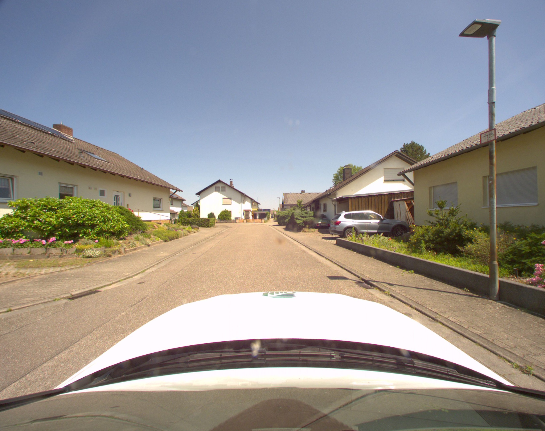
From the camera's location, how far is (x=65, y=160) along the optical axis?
379 inches

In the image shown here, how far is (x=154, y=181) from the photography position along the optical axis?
17919 millimetres

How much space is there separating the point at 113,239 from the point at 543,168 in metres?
16.0

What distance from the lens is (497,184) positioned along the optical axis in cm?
766

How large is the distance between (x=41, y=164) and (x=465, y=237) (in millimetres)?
17688

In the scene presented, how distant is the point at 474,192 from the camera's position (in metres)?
8.38

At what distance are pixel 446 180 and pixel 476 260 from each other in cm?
589

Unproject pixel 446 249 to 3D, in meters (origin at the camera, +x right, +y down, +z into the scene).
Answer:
(5.80, 1.18, 6.94)

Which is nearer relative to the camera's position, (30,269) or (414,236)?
(30,269)

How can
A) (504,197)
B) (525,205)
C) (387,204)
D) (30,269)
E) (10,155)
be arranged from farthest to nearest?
(387,204), (10,155), (504,197), (525,205), (30,269)

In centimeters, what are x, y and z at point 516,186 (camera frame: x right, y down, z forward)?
(832, -96, 705)

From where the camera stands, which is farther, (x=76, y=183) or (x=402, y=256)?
(x=76, y=183)

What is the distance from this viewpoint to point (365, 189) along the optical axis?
18.4 meters

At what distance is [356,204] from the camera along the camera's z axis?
49.1ft

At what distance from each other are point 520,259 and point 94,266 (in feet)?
35.8

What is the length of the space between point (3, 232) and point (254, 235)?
11707mm

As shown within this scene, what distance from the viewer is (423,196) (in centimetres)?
1131

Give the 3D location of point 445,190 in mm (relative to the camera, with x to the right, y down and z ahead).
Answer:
(8321, -1143, 10006)

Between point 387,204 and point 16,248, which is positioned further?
point 387,204

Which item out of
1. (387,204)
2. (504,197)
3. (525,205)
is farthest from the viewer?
(387,204)

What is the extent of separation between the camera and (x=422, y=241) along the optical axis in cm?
650

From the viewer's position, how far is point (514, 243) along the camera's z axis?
15.0 ft

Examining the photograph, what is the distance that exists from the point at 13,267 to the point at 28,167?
5819 millimetres
